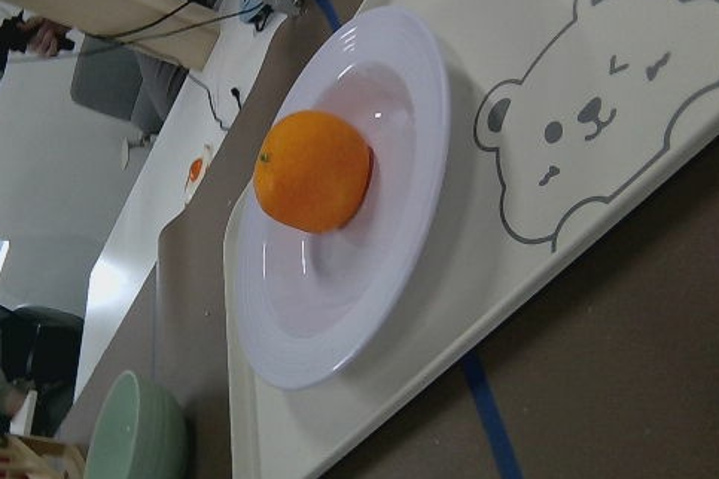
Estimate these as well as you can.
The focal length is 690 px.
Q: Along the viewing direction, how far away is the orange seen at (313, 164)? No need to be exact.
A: approximately 39 cm
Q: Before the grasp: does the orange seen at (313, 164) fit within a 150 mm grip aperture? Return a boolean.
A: true
